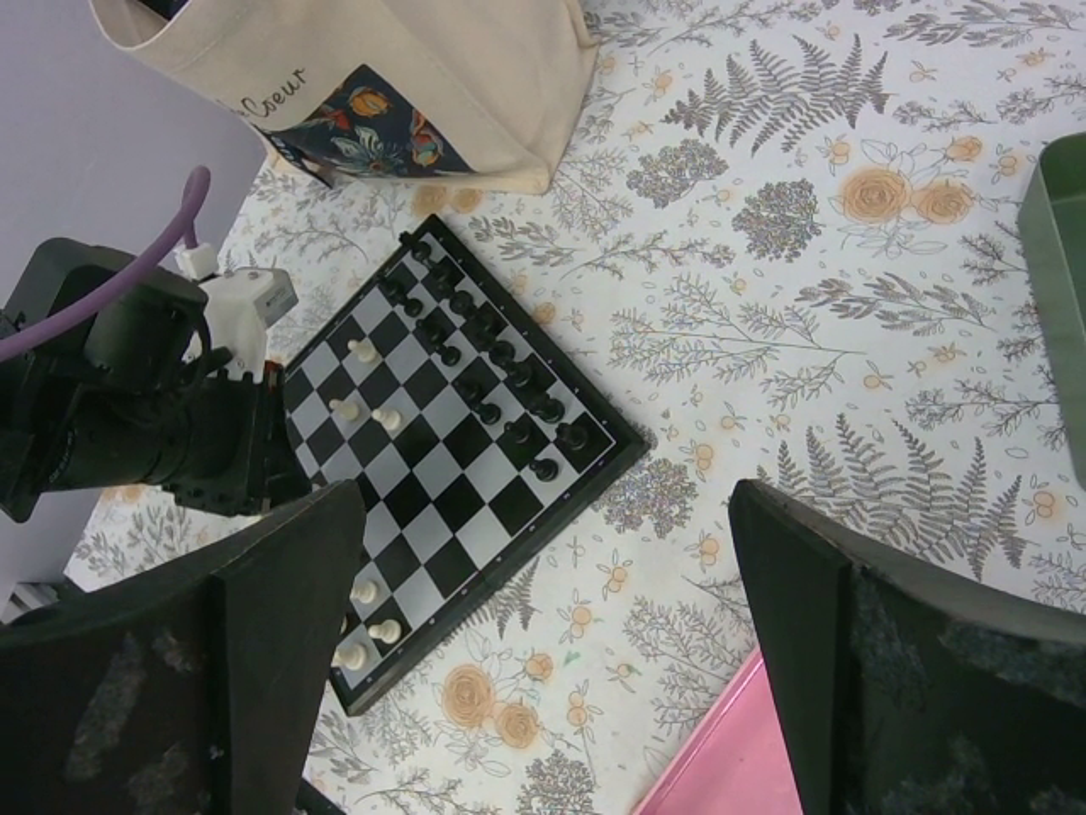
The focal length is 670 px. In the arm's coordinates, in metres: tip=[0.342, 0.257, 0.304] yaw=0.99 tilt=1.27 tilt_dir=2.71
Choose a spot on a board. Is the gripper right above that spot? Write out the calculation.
Board: at (462, 510)
Where the gripper would land: (751, 605)
Offset right in the image ~ -0.188 m
Offset up in the image ~ 0.071 m
Image right, in the arm's axes = (cos(yaw), sin(yaw)) = (cos(0.99), sin(0.99)) = (0.549, 0.836)
Image up, in the arm's axes = (-sin(yaw), cos(yaw)) = (-0.836, 0.549)
Move = offset right * image right + offset up * image up = -0.188 * (0.549, 0.836) + 0.071 * (-0.836, 0.549) = (-0.163, -0.118) m
Target = tip + move = (0.342, 0.257) + (-0.163, -0.118) = (0.179, 0.139) m
Distance to move = sqrt((-0.163)**2 + (-0.118)**2) = 0.201 m
Lined up (within 0.02 m)? 0.201 >= 0.02, so no
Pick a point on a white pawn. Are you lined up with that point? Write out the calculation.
White pawn: at (391, 416)
Where the gripper would land: (751, 605)
Offset right in the image ~ -0.250 m
Offset up in the image ~ 0.148 m
Image right, in the arm's axes = (cos(yaw), sin(yaw)) = (cos(0.99), sin(0.99)) = (0.549, 0.836)
Image up, in the arm's axes = (-sin(yaw), cos(yaw)) = (-0.836, 0.549)
Move = offset right * image right + offset up * image up = -0.250 * (0.549, 0.836) + 0.148 * (-0.836, 0.549) = (-0.261, -0.128) m
Target = tip + move = (0.342, 0.257) + (-0.261, -0.128) = (0.081, 0.129) m
Distance to move = sqrt((-0.261)**2 + (-0.128)**2) = 0.291 m
Lined up (within 0.02 m)? 0.291 >= 0.02, so no
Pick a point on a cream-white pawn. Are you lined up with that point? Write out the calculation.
Cream-white pawn: at (386, 632)
Where the gripper would land: (751, 605)
Offset right in the image ~ -0.247 m
Offset up in the image ~ -0.010 m
Image right, in the arm's axes = (cos(yaw), sin(yaw)) = (cos(0.99), sin(0.99)) = (0.549, 0.836)
Image up, in the arm's axes = (-sin(yaw), cos(yaw)) = (-0.836, 0.549)
Move = offset right * image right + offset up * image up = -0.247 * (0.549, 0.836) + (-0.010) * (-0.836, 0.549) = (-0.127, -0.212) m
Target = tip + move = (0.342, 0.257) + (-0.127, -0.212) = (0.215, 0.045) m
Distance to move = sqrt((-0.127)**2 + (-0.212)**2) = 0.247 m
Lined up (within 0.02 m)? 0.247 >= 0.02, so no
